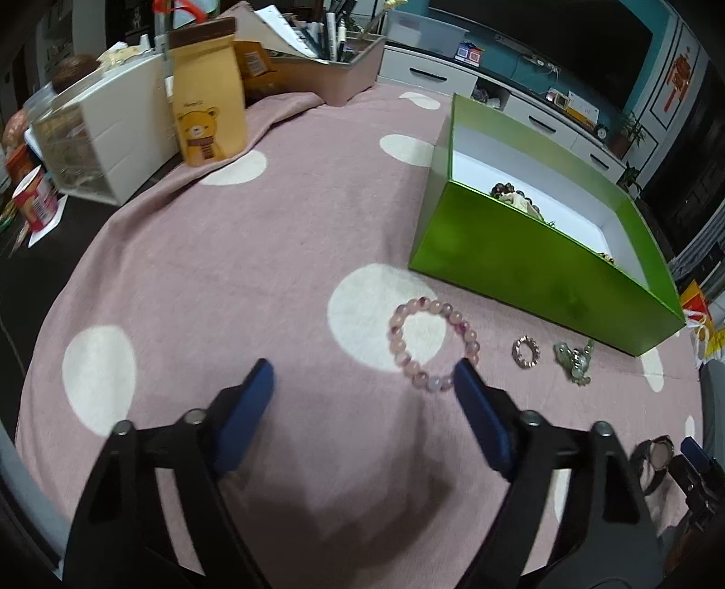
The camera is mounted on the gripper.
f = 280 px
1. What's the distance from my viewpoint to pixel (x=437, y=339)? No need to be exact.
16 cm
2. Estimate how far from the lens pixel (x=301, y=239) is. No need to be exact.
18 cm
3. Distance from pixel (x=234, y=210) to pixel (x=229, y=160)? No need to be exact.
7 cm
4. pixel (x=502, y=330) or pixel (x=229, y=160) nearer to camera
Pixel (x=502, y=330)
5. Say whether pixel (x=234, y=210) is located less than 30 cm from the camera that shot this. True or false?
True
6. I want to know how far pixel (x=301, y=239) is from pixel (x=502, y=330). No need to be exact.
15 cm
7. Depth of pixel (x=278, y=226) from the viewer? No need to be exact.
19 cm
